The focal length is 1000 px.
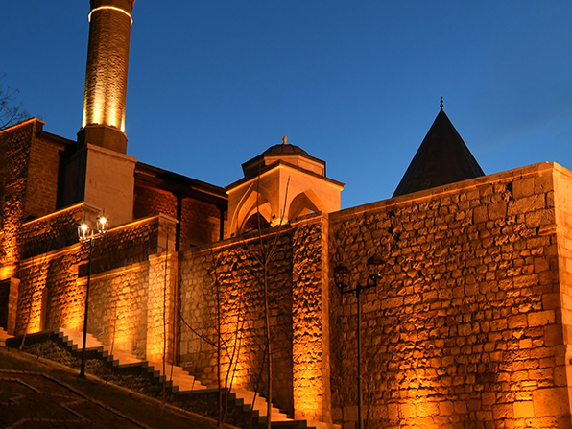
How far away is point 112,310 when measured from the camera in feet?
80.1

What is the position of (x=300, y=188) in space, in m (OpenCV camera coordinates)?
(0.46, -0.75, 29.06)

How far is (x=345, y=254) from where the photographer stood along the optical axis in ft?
61.2

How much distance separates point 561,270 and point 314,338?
4.96 metres

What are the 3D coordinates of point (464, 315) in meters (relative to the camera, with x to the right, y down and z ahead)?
(3.03, 1.70, 16.61)

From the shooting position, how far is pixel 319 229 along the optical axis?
19075mm

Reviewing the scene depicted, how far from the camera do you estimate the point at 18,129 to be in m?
31.1

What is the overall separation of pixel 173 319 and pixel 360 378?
7085 millimetres

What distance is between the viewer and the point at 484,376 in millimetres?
16028

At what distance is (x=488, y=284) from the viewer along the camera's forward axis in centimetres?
1651

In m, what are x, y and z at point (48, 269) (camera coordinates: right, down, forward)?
(-6.26, 1.46, 27.21)

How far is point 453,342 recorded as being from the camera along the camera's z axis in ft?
54.4

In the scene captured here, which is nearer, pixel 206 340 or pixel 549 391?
pixel 549 391

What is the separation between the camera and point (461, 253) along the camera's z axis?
670 inches

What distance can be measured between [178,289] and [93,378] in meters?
3.61

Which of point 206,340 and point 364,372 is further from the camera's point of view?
point 206,340

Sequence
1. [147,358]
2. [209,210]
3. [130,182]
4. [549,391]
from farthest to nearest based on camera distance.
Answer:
[209,210] > [130,182] > [147,358] > [549,391]

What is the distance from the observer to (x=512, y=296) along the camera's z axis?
16149mm

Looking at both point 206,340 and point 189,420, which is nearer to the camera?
point 189,420

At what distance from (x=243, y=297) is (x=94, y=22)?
1500cm

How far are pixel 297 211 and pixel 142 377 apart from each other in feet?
35.0

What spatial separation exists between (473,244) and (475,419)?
300 centimetres

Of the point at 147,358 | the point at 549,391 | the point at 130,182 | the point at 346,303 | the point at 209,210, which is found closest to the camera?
the point at 549,391
